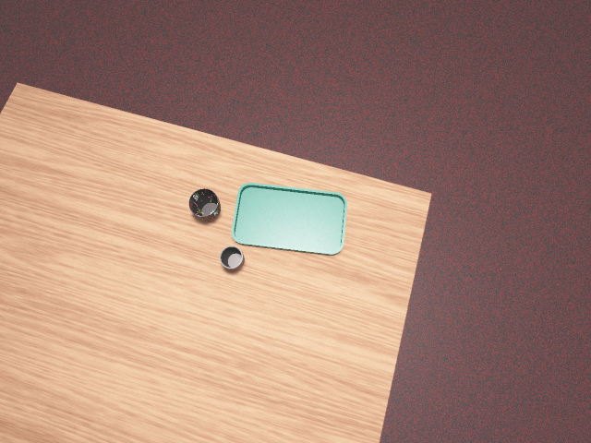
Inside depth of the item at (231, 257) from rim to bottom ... 7.3 centimeters
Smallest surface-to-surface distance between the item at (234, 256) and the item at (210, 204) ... 9.6 centimeters
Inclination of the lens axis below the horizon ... 75 deg
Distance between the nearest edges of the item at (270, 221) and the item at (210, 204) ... 3.9 centimeters
